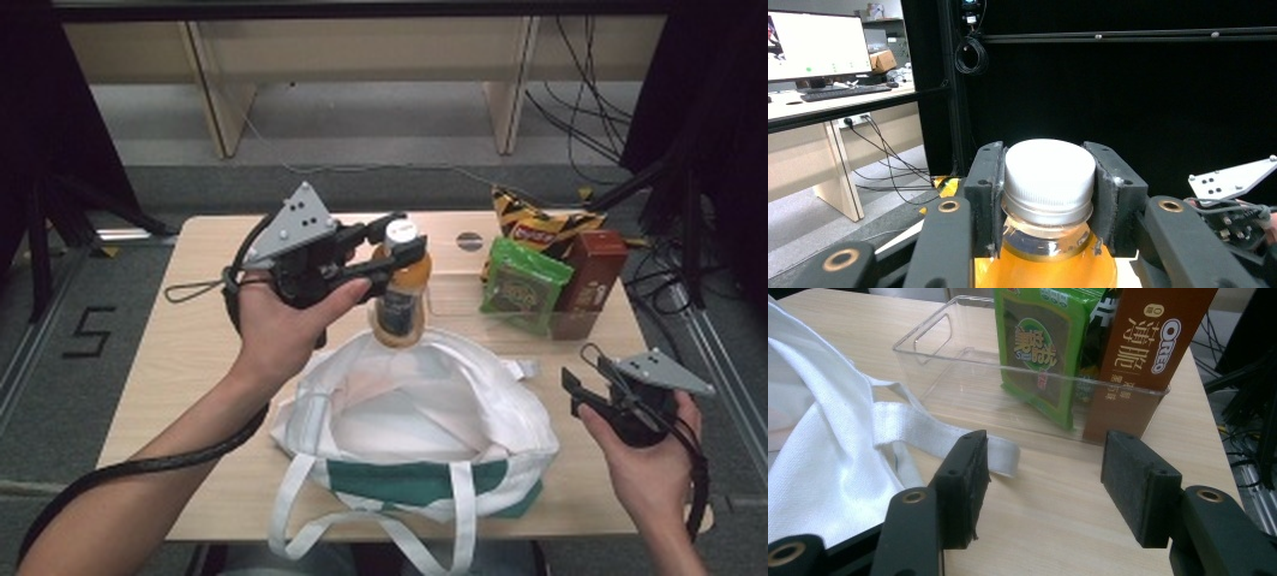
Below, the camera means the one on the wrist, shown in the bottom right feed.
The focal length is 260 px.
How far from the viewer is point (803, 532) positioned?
12.2 centimetres

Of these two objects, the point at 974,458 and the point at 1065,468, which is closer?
the point at 974,458

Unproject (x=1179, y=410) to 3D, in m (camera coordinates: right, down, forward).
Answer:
(0.187, -0.026, 0.310)

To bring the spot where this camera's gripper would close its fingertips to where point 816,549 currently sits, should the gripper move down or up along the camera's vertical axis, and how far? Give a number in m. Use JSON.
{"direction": "down", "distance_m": 0.017}

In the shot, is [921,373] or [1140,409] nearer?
[1140,409]

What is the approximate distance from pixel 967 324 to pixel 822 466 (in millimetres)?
296

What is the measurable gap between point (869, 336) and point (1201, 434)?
507 millimetres

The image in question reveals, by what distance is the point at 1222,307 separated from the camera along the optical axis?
1.326 meters

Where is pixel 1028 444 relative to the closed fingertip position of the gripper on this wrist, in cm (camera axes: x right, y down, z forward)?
(-0.2, 0.6, 16.1)

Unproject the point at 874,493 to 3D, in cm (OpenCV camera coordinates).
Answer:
(-8.5, 3.5, 14.9)

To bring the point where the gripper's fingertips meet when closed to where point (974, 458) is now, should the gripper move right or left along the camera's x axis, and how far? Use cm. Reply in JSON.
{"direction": "left", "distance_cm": 2.4}

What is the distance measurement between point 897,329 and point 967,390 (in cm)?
27.9

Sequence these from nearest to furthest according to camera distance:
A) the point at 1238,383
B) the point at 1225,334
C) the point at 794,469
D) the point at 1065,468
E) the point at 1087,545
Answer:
the point at 794,469, the point at 1087,545, the point at 1065,468, the point at 1238,383, the point at 1225,334

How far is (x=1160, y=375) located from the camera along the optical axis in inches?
7.88

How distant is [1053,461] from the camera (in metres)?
0.259

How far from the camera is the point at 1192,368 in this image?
37.2 centimetres

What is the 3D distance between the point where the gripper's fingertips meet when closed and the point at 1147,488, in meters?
0.048

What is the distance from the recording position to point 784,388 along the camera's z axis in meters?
0.236

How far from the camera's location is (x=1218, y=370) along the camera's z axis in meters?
1.261

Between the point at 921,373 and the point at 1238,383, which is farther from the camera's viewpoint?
the point at 1238,383

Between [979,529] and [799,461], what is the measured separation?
129 millimetres

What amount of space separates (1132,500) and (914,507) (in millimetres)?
64

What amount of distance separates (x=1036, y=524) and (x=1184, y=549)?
0.514 feet

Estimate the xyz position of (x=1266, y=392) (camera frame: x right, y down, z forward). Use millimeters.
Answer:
(1005, -168, 1066)

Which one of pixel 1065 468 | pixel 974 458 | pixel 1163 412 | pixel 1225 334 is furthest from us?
pixel 1225 334

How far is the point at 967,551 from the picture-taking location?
7.87 inches

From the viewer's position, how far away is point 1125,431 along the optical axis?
0.817 feet
